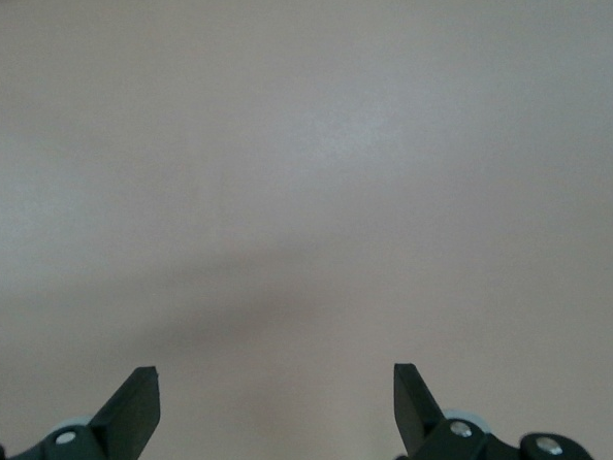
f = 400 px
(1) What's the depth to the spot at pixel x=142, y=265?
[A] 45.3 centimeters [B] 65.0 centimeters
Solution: B
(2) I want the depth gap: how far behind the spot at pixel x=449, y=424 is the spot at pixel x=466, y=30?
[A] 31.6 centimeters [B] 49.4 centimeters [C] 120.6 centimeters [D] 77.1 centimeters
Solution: B
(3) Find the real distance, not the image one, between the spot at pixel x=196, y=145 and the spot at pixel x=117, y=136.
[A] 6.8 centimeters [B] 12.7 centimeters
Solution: B
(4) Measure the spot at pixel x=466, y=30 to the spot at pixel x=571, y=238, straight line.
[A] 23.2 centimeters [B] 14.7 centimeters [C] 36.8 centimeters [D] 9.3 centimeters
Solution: C
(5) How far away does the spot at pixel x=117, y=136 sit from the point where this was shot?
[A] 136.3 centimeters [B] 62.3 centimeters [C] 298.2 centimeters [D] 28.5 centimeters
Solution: B
